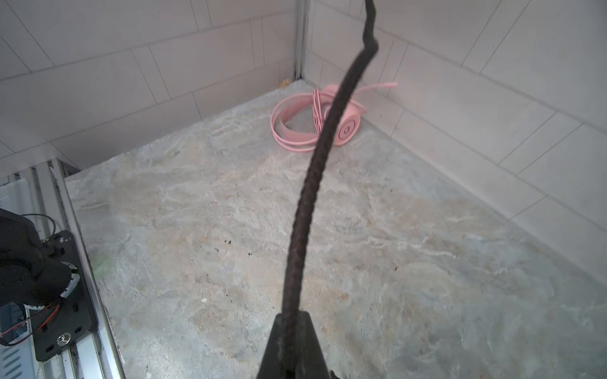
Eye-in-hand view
Prompt: farther from camera: the spot at pixel (x=150, y=85) or the spot at pixel (x=534, y=264)?
Response: spot at pixel (x=150, y=85)

Prompt: So how far away from us is the spot at pixel (x=460, y=65) in this picture? Give it in inches. Digits only.
Response: 17.1

Prompt: the spot at pixel (x=40, y=261) vs the spot at pixel (x=246, y=59), which is further away
Response: spot at pixel (x=246, y=59)

Prompt: Estimate how far from the lens the spot at pixel (x=326, y=304) is. Give it in inches. Digits only.
Response: 14.3

Prompt: Depth to the spot at pixel (x=209, y=291), please. Give it in inches. Digits only.
Response: 14.4

Prompt: Please estimate how far the spot at pixel (x=460, y=65) lies from the spot at pixel (x=40, y=261). Give it in inches. Digits only.
Response: 31.0

